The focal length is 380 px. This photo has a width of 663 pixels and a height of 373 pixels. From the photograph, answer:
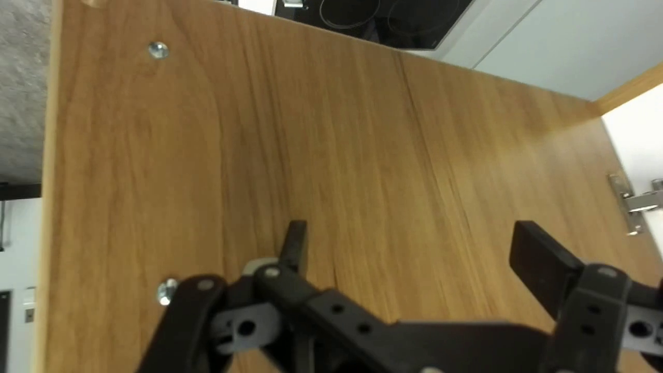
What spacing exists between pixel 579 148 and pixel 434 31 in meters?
0.855

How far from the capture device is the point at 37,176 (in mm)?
3566

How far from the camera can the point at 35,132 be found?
2867 mm

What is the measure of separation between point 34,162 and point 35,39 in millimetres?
1718

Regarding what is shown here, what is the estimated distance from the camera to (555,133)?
1.137 ft

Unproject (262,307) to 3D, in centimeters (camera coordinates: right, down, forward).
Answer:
(-2.0, 3.5, 11.0)

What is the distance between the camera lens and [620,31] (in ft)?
2.332

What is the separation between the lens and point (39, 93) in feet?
8.046

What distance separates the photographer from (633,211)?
35.4 cm

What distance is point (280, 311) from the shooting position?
3.99 inches

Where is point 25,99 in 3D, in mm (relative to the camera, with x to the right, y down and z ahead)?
(-2006, -574, 2482)

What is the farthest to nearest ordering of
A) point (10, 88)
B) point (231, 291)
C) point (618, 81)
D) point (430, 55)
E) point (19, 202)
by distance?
point (19, 202), point (10, 88), point (430, 55), point (618, 81), point (231, 291)

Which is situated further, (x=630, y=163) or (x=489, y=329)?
(x=630, y=163)

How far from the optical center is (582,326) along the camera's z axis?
85 millimetres

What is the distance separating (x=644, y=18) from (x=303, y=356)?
867 mm

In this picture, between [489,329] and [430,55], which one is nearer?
[489,329]

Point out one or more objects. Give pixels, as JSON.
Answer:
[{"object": "cabinet door", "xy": [337, 140]}]

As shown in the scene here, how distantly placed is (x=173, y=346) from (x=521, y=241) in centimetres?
13.0
